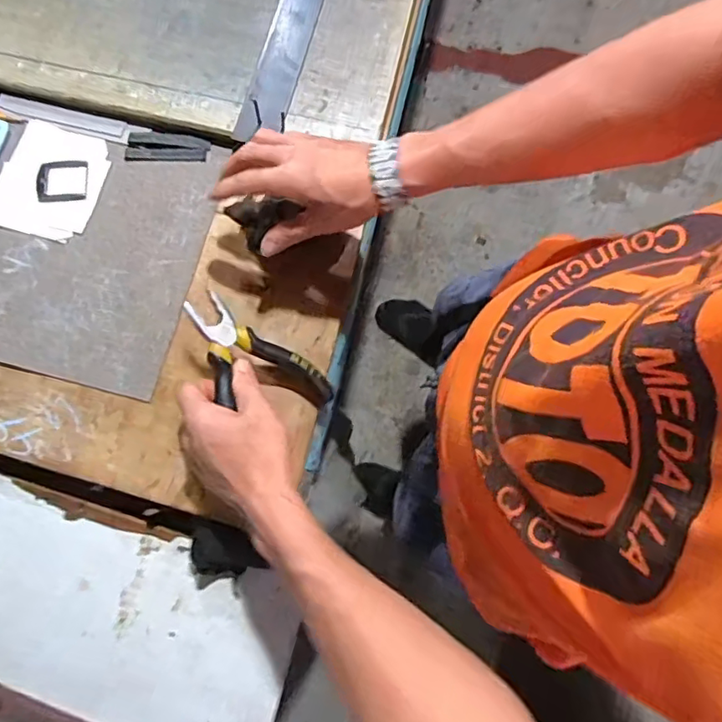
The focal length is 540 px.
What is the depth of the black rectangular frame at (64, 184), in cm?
59.5
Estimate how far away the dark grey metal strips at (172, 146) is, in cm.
60.1
